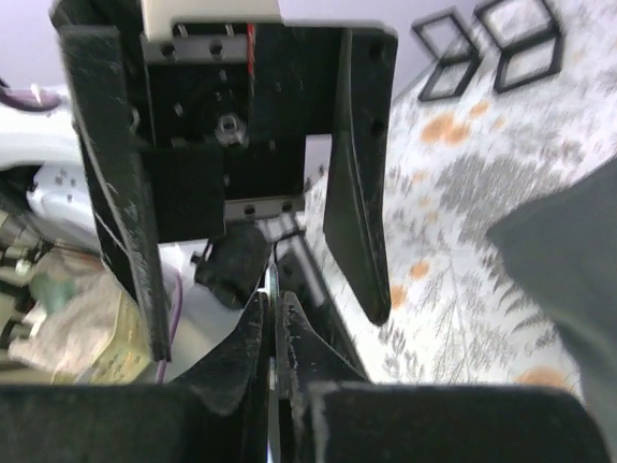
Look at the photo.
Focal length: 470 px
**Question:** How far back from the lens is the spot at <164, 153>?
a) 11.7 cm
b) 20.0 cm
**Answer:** b)

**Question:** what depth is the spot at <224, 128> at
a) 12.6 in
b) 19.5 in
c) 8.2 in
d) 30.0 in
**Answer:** c)

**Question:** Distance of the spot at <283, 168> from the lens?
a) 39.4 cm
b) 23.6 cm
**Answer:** b)

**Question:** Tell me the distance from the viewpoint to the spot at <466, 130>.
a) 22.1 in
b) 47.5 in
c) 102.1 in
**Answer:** a)

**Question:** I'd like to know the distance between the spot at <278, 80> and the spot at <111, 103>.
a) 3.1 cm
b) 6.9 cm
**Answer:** b)

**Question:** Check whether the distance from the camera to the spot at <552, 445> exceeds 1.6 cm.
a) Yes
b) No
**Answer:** a)

